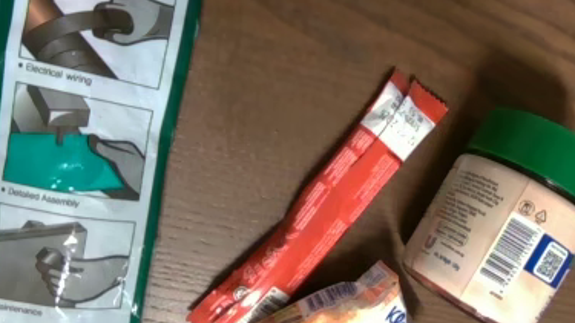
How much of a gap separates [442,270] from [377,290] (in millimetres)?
31

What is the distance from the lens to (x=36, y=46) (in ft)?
0.663

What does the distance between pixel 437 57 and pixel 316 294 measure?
0.129 m

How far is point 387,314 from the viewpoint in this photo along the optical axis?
21.1 cm

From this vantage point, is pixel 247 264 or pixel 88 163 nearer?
pixel 88 163

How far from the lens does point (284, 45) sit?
9.09 inches

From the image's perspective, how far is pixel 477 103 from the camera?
9.70 inches

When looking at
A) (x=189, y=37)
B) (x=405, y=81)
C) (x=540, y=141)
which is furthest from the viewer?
(x=405, y=81)

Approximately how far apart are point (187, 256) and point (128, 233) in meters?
0.031

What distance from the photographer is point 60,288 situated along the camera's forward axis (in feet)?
0.698

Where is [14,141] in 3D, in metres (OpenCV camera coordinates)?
(-0.103, -0.007, 0.205)

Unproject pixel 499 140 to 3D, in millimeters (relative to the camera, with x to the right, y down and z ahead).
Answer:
(91, -9, 206)

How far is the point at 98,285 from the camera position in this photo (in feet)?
0.706

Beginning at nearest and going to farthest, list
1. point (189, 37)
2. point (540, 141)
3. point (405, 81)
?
1. point (540, 141)
2. point (189, 37)
3. point (405, 81)

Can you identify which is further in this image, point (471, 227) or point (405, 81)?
point (405, 81)

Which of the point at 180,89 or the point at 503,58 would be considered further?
the point at 503,58

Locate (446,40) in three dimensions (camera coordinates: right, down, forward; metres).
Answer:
(0.079, -0.060, 0.241)

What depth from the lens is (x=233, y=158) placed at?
0.765 ft

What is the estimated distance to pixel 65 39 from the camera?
0.203 m

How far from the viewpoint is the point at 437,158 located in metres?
0.246

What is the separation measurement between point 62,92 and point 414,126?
0.493 ft

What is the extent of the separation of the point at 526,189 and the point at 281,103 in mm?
114

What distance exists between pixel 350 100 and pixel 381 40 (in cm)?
3.2
